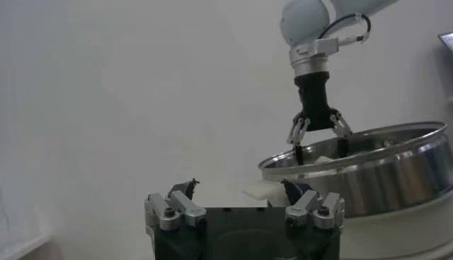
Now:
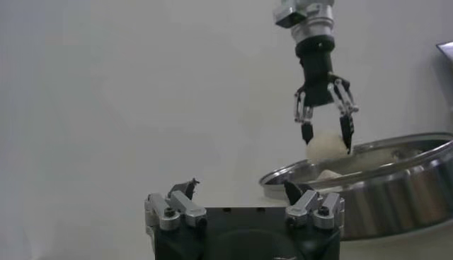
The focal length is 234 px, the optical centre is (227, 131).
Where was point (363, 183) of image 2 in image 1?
[356, 166]
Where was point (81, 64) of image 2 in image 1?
[83, 48]
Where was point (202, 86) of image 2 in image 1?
[204, 72]
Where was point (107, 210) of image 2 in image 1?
[110, 192]
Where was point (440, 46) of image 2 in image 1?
[442, 36]
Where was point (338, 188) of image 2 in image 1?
[332, 171]
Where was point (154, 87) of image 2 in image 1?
[156, 72]
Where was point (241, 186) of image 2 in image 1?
[240, 171]
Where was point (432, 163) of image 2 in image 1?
[421, 149]
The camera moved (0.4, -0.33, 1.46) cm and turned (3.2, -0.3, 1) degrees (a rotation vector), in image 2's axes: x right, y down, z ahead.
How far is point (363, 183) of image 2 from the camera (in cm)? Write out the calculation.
Match in image 1: (356, 166)
Lens distortion: small
Corrected for the turn = (356, 166) rotated by (-3.2, 0.3, -1) degrees = (360, 177)
Parallax in y = 177 − 183 = -6 px, too small to triangulate
Estimated depth ≈ 24.6 cm
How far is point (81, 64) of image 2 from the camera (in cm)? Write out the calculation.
Match in image 1: (83, 48)
Lens distortion: small
Corrected for the turn = (83, 48) rotated by (-3.2, 0.3, -1) degrees = (86, 65)
Parallax in x = 86 − 81 = 5 px, too small to triangulate
Estimated depth ≈ 66.3 cm
